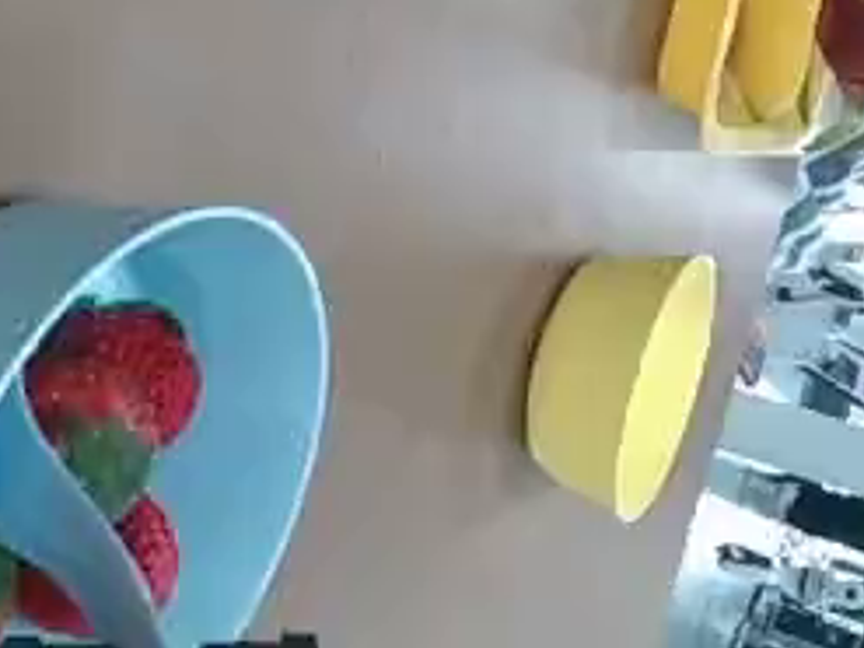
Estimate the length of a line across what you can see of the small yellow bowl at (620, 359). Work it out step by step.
Actual span ≈ 10.0 cm
Edges: (581, 493), (649, 257)
Span in pixels = sqrt((649 - 581)^2 + (493 - 257)^2) = 246 px
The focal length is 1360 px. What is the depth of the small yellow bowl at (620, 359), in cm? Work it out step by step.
Distance = focal length * actual span / span in pixels = 1360 * 10.0 / 246 = 55.3 cm
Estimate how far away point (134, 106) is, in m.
0.294
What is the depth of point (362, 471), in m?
0.449
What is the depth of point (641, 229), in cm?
65.0
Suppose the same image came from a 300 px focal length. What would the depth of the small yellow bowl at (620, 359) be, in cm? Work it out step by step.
Distance = focal length * actual span / span in pixels = 300 * 10.0 / 246 = 12.2 cm
